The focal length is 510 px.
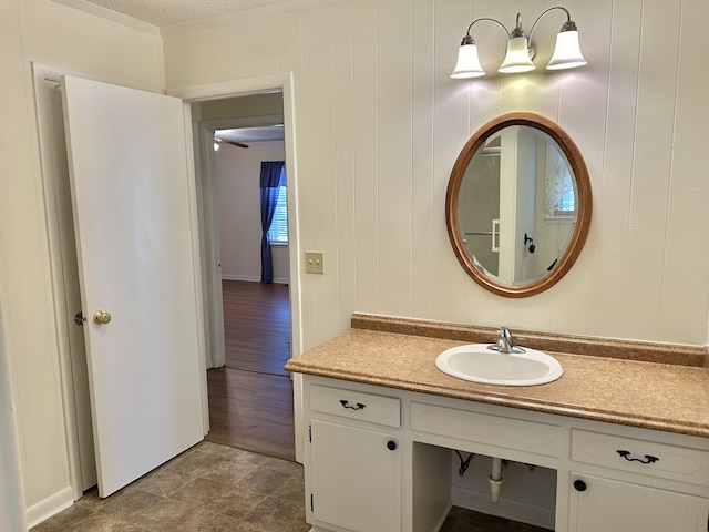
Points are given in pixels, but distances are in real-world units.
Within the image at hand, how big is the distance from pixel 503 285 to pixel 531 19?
107cm

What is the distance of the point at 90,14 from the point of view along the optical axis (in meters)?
2.52

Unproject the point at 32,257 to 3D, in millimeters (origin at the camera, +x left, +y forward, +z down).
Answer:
(1458, 2328, -38)

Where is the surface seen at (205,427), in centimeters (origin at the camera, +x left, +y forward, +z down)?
(93, 320, 100)

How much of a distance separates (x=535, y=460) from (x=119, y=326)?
6.56 ft

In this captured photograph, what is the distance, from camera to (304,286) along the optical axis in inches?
105

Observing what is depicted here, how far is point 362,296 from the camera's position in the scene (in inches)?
99.7

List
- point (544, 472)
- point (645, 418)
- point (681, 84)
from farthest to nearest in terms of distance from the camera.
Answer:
point (544, 472) → point (681, 84) → point (645, 418)

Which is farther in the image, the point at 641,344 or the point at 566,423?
the point at 641,344

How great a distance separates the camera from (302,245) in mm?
2650

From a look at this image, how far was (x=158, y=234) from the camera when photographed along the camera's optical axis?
2768mm

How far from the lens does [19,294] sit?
228 centimetres

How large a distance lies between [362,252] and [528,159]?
864 millimetres

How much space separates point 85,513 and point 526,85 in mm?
2756

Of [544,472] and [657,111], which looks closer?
[657,111]

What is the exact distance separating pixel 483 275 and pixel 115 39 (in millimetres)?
2218

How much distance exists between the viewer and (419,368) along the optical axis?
6.40 ft

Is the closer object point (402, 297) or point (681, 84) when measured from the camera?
point (681, 84)

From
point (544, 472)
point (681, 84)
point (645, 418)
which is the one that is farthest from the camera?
point (544, 472)

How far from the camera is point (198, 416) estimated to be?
3100 millimetres

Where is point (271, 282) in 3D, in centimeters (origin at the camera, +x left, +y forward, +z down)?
(145, 900, 28)

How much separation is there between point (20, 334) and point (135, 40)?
5.34 feet

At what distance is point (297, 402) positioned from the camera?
2.79m
